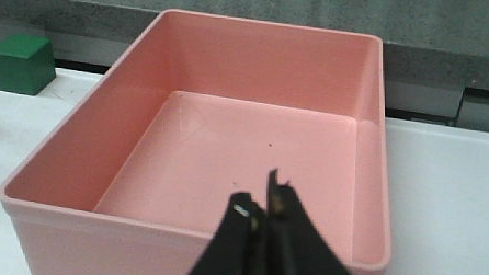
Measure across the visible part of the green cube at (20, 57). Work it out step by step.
Real size ~ 7.1 cm
Edge pixels: (17, 34), (26, 93)
Size in the image = sqrt((26 - 17)**2 + (93 - 34)**2) = 60 px
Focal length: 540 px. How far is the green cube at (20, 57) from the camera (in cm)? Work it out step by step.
Distance from the camera = focal length * real size / size in the image = 540 * 7.1 / 60 = 63.9 cm
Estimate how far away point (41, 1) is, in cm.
62.6
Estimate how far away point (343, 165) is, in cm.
52.9
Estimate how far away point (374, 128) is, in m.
0.45
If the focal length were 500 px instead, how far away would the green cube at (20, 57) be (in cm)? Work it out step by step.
Distance from the camera = focal length * real size / size in the image = 500 * 7.1 / 60 = 59.2 cm
